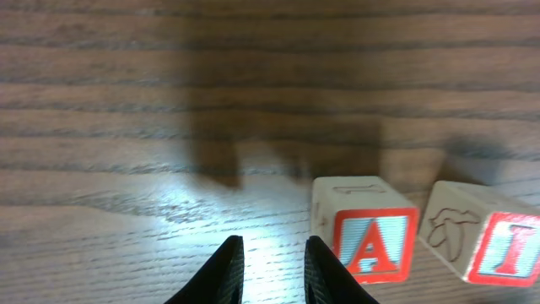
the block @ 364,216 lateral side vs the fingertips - right
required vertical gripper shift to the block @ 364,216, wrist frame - up by 1.3 centimetres
